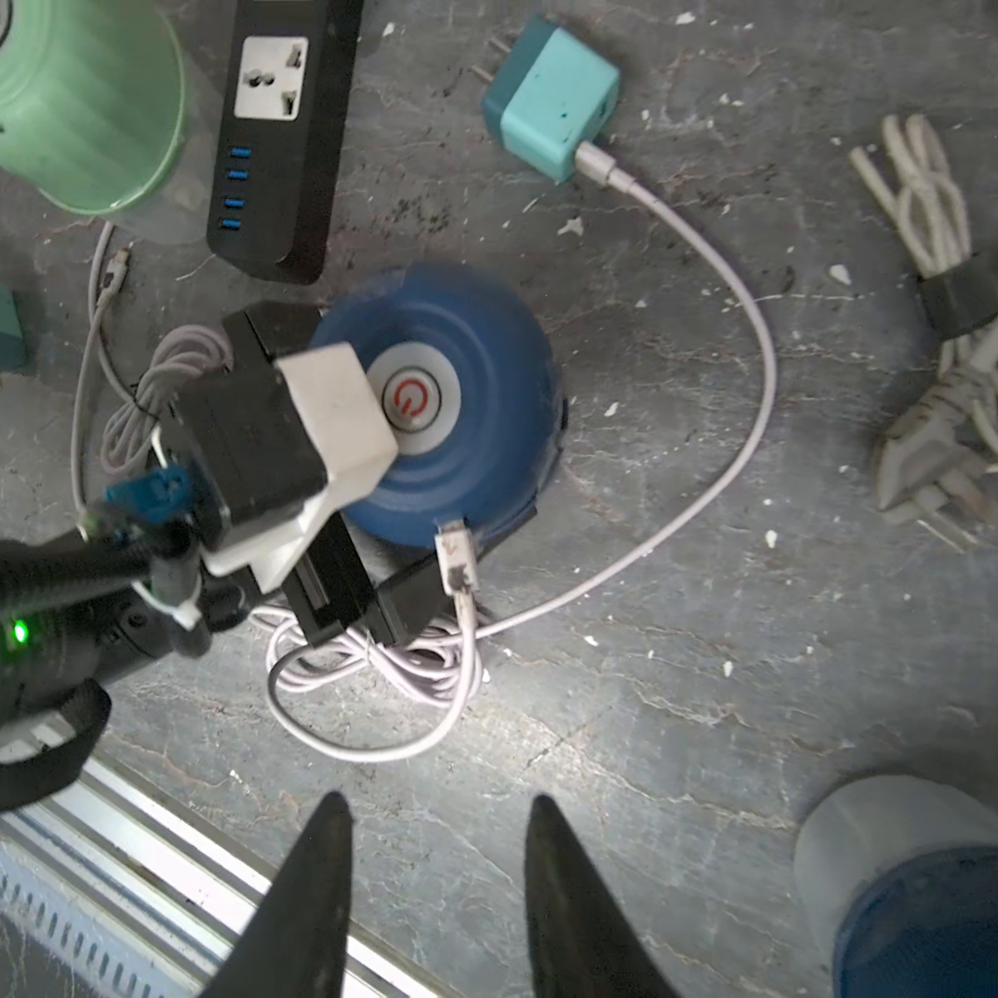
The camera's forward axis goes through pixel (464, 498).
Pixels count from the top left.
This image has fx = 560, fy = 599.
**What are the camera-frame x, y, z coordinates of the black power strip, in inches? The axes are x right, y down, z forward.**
-2.8, -7.6, 10.3

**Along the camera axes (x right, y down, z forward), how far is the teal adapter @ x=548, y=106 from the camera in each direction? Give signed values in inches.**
1.7, -6.0, 9.1

